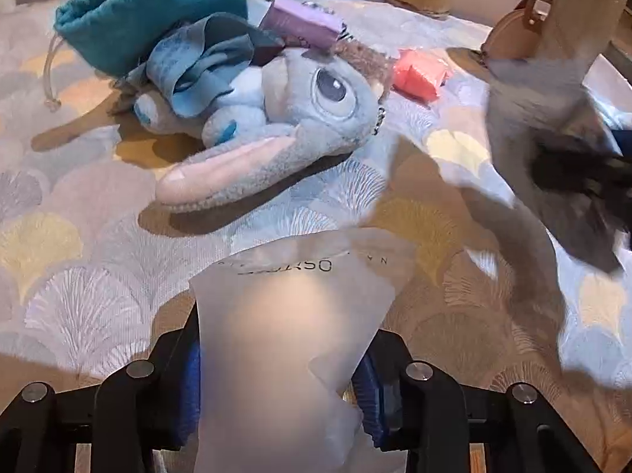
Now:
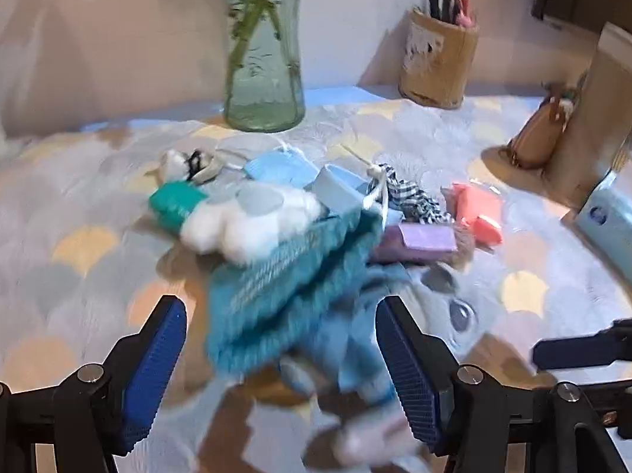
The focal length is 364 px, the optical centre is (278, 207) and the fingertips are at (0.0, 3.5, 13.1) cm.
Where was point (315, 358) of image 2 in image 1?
[159, 83]
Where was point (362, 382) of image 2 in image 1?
[203, 117]
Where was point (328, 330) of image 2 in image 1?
[179, 56]
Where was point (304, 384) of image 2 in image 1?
[148, 113]
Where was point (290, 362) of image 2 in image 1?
[143, 92]
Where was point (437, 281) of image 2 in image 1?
[315, 56]
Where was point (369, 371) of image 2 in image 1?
[208, 103]
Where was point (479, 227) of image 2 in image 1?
[412, 77]
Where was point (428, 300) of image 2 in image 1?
[295, 62]
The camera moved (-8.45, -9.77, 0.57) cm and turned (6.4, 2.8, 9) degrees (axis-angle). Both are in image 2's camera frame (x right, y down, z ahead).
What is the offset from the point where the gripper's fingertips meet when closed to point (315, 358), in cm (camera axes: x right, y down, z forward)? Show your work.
Same point in image 1: (159, 83)
Lens distortion: too large to triangulate
Estimated depth ≈ 15.0 cm
Right of the camera ≈ 1.6 cm
Down from the camera ≈ 6.7 cm
From the fingertips = (right, down, depth) - fingertips = (1.6, 6.7, 15.0) - (0.0, 3.5, 13.1) = (1.6, 3.2, 1.9) cm
Between the fingers? no
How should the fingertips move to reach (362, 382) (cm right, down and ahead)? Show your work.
Same point in image 1: (203, 117)
Lens distortion: too large to triangulate
Estimated depth ≈ 15.2 cm
Right of the camera ≈ 3.9 cm
Down from the camera ≈ 8.2 cm
From the fingertips = (right, down, depth) - fingertips = (3.9, 8.2, 15.2) - (0.0, 3.5, 13.1) = (3.9, 4.7, 2.1) cm
Between the fingers? no
